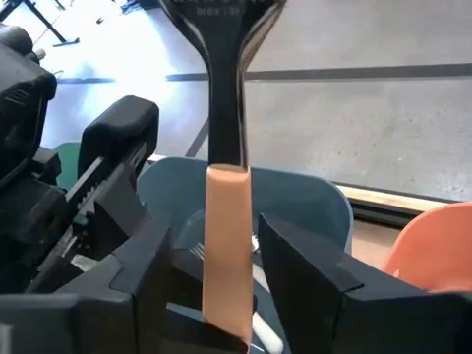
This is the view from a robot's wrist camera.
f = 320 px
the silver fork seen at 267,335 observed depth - 355 millimeters
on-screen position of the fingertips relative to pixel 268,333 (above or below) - above
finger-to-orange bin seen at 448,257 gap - 269 millimeters
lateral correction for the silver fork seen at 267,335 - right: 71 millimeters
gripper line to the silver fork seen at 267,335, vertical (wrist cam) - down: 235 millimeters
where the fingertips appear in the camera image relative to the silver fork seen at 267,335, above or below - above
